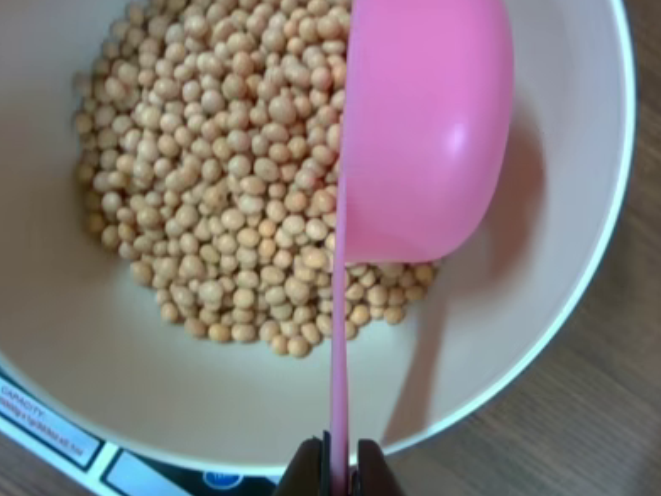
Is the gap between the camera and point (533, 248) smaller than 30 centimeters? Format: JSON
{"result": true}

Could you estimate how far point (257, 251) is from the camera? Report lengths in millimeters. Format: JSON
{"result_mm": 168}

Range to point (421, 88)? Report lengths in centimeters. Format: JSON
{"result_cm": 11}

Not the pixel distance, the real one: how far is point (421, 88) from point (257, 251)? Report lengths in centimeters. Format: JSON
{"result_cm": 8}

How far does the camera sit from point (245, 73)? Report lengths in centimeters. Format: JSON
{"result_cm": 17}

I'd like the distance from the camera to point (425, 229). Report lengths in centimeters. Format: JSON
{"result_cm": 12}

